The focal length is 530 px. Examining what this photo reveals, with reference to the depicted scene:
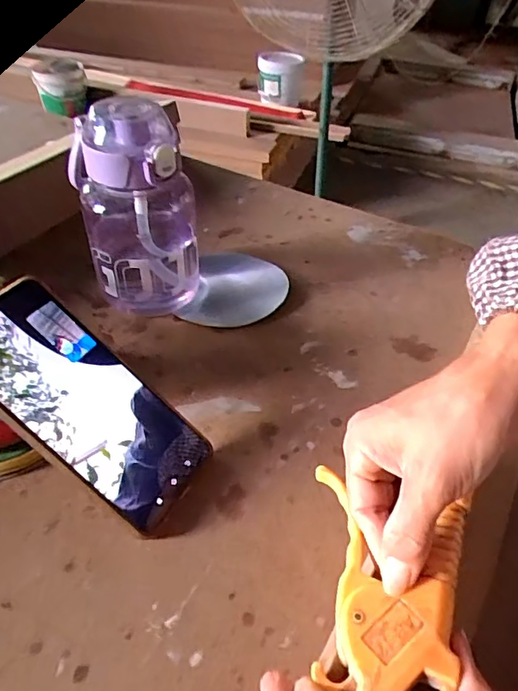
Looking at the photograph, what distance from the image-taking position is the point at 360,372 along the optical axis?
426mm

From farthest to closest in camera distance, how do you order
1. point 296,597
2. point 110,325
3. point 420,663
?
point 110,325 > point 296,597 > point 420,663

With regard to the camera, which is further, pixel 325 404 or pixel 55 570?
pixel 325 404

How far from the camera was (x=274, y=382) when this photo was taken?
41.7cm

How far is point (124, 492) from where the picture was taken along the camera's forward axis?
0.312m

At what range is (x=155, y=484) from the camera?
1.064ft

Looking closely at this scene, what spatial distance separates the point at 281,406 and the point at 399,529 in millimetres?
168

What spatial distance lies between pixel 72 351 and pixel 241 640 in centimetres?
19.3

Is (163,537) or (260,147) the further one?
(260,147)

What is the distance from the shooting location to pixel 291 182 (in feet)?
8.562

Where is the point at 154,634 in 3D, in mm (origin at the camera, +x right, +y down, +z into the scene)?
(-55, 152, 278)

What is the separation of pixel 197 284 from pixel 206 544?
258mm

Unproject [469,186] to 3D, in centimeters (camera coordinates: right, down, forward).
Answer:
(106.7, -80.5, 268.4)

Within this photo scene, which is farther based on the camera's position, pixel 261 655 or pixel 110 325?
pixel 110 325

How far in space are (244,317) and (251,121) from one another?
234.5 cm

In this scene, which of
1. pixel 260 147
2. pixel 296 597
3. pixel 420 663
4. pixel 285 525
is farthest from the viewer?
pixel 260 147

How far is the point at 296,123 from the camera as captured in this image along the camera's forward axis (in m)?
2.582

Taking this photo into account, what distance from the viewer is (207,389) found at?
0.410 metres

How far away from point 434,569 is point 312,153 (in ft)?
7.960

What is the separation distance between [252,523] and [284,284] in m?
0.242

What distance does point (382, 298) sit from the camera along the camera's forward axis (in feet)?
1.652

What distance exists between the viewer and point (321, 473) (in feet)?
1.019

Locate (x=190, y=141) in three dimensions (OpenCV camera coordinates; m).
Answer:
(-0.317, -0.943, 2.453)
